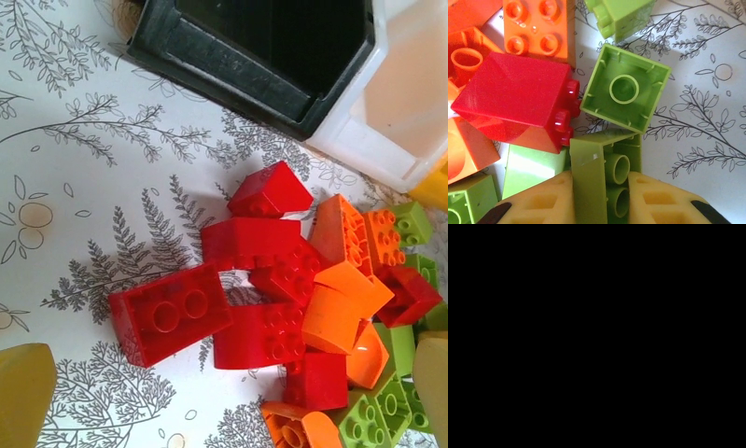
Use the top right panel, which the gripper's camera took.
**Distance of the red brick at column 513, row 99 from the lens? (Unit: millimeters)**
69 millimeters or so.

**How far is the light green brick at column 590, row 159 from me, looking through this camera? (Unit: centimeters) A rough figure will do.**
It's 7 centimeters away.

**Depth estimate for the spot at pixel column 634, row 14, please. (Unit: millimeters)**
It's 74 millimeters away.

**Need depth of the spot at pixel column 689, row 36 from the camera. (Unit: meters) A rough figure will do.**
The depth is 0.10 meters.

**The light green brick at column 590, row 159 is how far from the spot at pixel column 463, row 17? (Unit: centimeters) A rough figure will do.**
Looks like 10 centimeters.

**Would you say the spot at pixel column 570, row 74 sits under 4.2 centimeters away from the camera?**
nope

